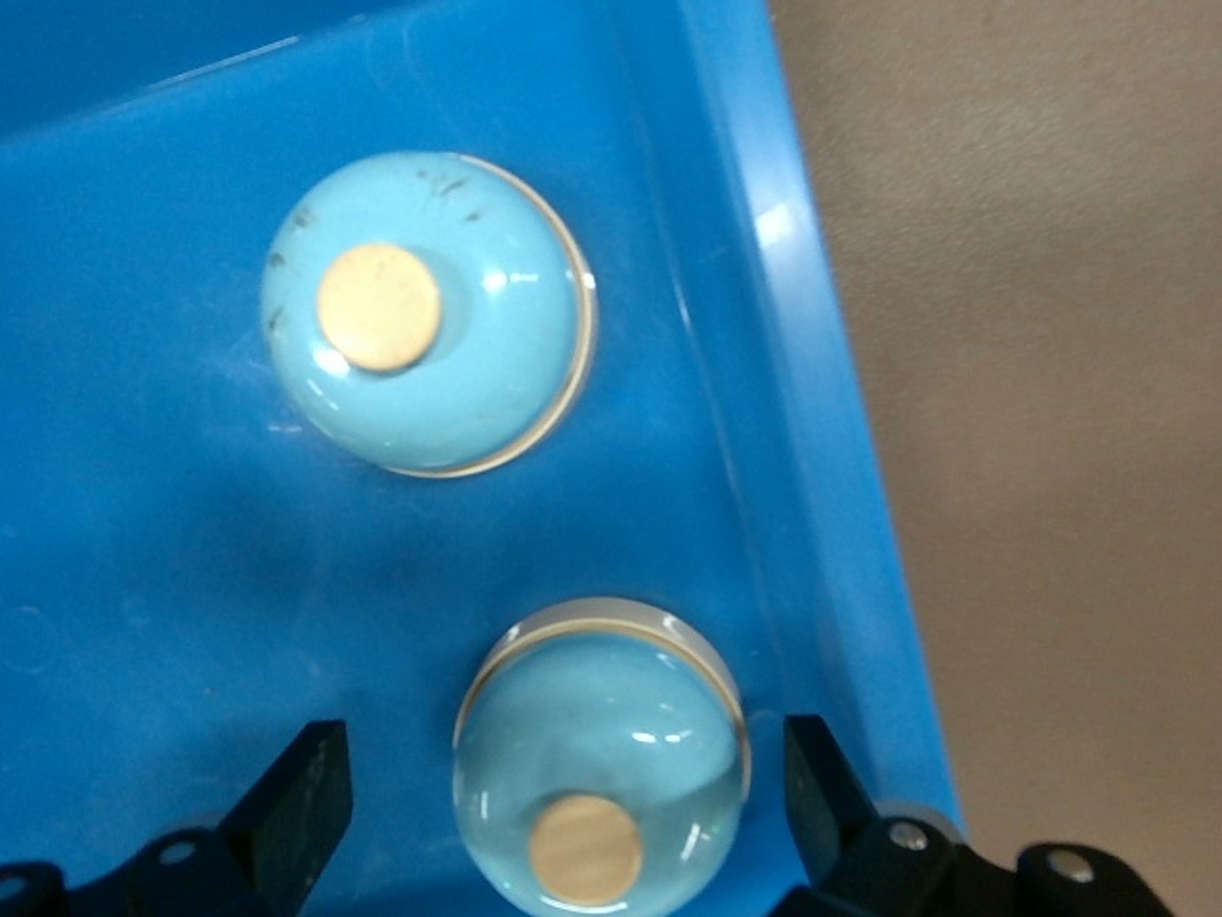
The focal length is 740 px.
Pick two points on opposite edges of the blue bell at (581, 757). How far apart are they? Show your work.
Actual size ≈ 5.9 cm
Endpoints: (453, 757), (751, 757)
Size in pixels = 751 − 453 = 298 px
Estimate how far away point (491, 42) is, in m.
0.153
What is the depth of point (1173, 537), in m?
0.158
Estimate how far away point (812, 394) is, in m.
0.128
